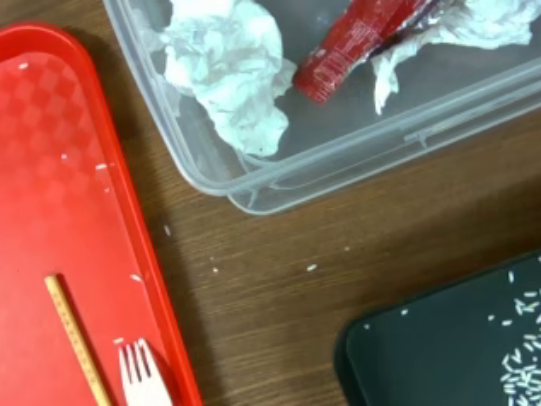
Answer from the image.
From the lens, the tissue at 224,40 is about 30.4 cm away.
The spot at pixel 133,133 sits 34.4 cm from the camera.
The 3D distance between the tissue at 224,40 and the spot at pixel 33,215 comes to 16.2 cm.
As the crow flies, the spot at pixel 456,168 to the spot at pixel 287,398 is 16.6 cm.
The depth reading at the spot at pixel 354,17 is 31.1 cm.
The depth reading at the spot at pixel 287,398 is 32.1 cm.
